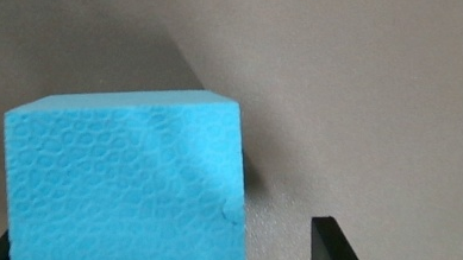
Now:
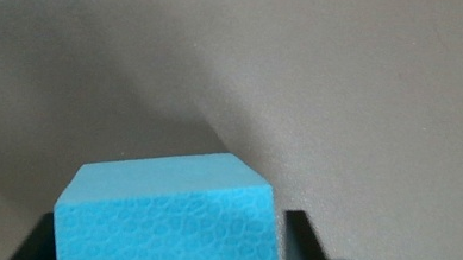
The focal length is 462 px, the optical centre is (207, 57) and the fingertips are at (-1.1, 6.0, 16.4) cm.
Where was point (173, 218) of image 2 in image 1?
[132, 132]
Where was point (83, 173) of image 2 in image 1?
[47, 99]
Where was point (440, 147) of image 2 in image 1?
[431, 98]
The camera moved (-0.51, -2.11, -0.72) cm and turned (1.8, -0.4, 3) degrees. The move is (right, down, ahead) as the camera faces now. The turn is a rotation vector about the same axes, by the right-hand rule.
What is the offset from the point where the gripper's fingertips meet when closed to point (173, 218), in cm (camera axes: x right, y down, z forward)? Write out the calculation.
Same point in image 1: (132, 132)
Lens distortion: small
With the camera's turn undone = (132, 132) rotated by (-1.8, 0.4, -3) degrees = (139, 151)
Parallax in y = 151 - 218 = -67 px
Pixels from centre = 151 - 57 = 94 px
Depth = (focal length × move down - pixels from centre × move ahead) / parallax = (462 × (-2.11) - 94 × (-0.72)) / (-67) = (-974.82 - (-67.68)) / (-67) = -907.14 / (-67) = 13.5 cm
Right of the camera = (x - centre x) × depth / focal length = (173 - 207) × 13.5 / 462 = -1.0 cm
Down from the camera = (y - centre y) × depth / focal length = (218 - 57) × 13.5 / 462 = 4.7 cm
Offset = (right, down, depth) - fingertips = (-1.0, 4.7, 13.5) - (-1.1, 6.0, 16.4) = (0.1, -1.3, -2.9) cm
Between the fingers? maybe
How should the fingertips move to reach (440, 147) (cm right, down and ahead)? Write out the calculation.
Same point in image 1: (431, 98)
Lens distortion: small
With the camera's turn undone = (431, 98) rotated by (-1.8, 0.4, -3) degrees = (438, 101)
Parallax in y = 101 - 147 = -46 px
Pixels from centre = 101 - 57 = 44 px
Depth = (focal length × move down - pixels from centre × move ahead) / parallax = (462 × (-2.11) - 44 × (-0.72)) / (-46) = (-974.82 - (-31.68)) / (-46) = -943.14 / (-46) = 20.5 cm
Right of the camera = (x - centre x) × depth / focal length = (440 - 207) × 20.5 / 462 = 10.3 cm
Down from the camera = (y - centre y) × depth / focal length = (147 - 57) × 20.5 / 462 = 4.0 cm
Offset = (right, down, depth) - fingertips = (10.3, 4.0, 20.5) - (-1.1, 6.0, 16.4) = (11.4, -2.0, 4.1) cm
Between the fingers? no
